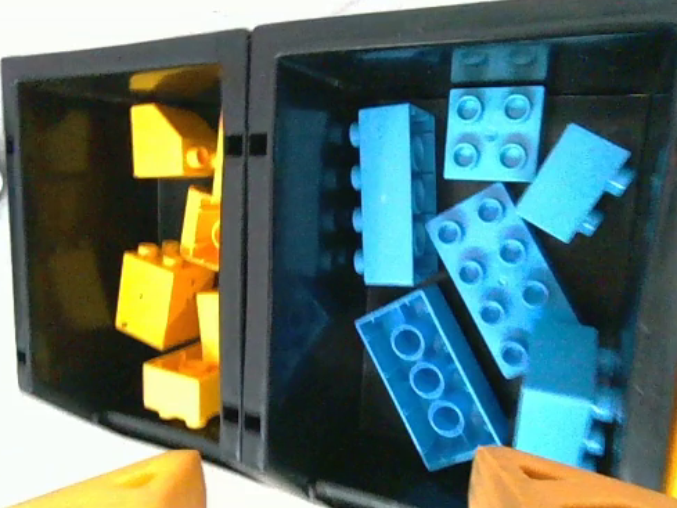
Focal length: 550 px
Seen from the camera, the small studded blue plastic bricks at (493, 274) lies at a depth of 19.4 cm.
Seen from the camera, the yellow-orange studded bricks at (161, 294) lies at a depth of 24.8 cm.
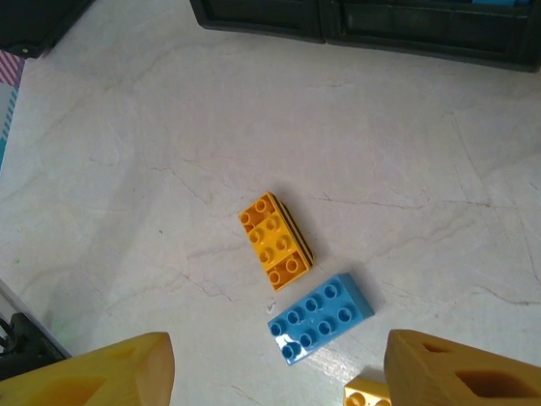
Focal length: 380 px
Seen from the camera, the blue lego at (320, 316) lies at a depth of 23.8 cm.
Seen from the camera, the yellow lego at (276, 239) lies at a depth of 25.7 cm.
